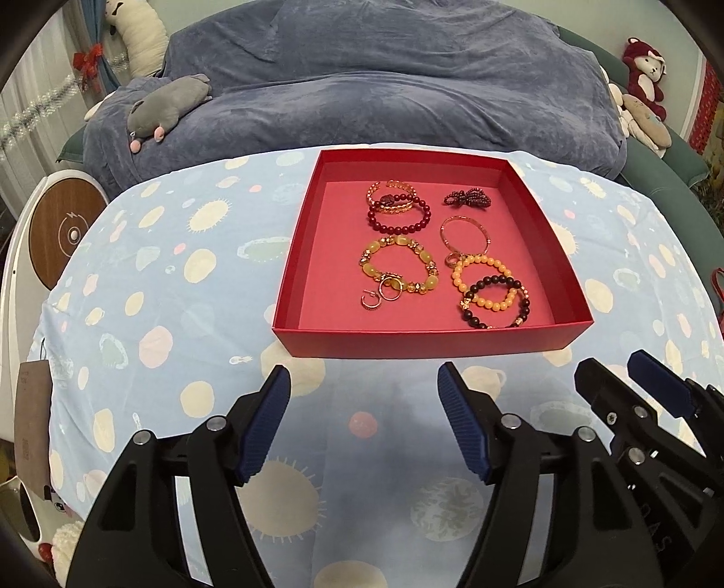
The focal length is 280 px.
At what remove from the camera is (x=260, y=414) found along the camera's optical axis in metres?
0.079

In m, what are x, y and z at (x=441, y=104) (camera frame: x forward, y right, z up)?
(0.687, 0.244, 0.582)

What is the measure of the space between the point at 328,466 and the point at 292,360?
88 millimetres

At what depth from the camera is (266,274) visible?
0.262 metres

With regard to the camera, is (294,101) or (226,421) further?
(294,101)

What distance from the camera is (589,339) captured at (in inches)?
8.00

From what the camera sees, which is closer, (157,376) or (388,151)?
(157,376)

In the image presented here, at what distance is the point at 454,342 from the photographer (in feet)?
0.588

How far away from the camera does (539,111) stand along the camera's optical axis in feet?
2.264

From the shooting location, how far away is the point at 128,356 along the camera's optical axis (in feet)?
0.690

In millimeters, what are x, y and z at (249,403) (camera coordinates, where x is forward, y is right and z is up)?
(82, -37, -36)

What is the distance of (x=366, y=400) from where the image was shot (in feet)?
0.632

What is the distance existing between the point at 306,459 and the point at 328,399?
49 mm

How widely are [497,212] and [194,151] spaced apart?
917 millimetres

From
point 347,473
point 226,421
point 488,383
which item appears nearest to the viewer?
point 226,421

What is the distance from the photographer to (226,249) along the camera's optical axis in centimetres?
28.5

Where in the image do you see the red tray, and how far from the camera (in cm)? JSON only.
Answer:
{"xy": [420, 337], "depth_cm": 17.2}
